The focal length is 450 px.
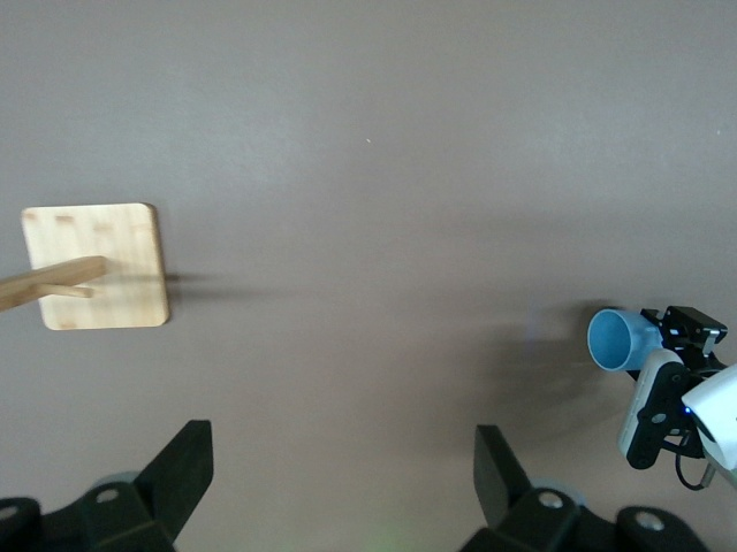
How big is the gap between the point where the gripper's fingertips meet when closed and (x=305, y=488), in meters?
0.549

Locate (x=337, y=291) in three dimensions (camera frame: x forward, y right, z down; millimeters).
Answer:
(586, -45, 14)

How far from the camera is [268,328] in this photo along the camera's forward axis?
0.596m

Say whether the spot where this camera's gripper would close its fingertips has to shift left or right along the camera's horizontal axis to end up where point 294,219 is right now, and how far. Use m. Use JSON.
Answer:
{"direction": "left", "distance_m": 0.088}

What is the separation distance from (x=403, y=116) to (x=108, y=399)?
0.550 meters

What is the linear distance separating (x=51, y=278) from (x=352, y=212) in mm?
336

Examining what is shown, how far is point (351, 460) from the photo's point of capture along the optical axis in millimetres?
641

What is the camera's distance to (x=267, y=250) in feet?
1.878

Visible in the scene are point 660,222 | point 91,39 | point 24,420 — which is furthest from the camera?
point 24,420

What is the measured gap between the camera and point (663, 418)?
0.417m

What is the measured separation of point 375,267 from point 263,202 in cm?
16.4

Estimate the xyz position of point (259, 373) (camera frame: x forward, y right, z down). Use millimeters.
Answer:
(610, -154, 126)

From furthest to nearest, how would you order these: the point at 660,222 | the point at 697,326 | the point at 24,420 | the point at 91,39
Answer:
the point at 24,420 > the point at 660,222 > the point at 91,39 > the point at 697,326

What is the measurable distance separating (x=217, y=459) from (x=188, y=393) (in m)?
0.108

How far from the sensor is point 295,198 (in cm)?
55.9

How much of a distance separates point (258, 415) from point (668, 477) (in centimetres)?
60.8

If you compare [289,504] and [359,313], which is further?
[289,504]

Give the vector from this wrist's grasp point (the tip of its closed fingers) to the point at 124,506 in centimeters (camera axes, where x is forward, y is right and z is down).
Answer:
(-6.3, -4.6, -1.0)

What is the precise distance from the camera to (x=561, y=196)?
0.563 meters

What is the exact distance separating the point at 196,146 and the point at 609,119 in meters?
0.507

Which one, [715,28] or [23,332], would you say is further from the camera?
[23,332]

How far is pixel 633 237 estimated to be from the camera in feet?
1.890

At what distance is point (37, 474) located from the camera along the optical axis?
63.9 cm

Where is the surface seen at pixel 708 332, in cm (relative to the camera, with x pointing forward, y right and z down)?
(42.2, 32.2, 5.0)

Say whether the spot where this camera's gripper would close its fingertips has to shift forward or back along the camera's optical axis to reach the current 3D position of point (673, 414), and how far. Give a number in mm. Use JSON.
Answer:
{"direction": "forward", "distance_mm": 251}

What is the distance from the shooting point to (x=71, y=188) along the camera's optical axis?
552mm
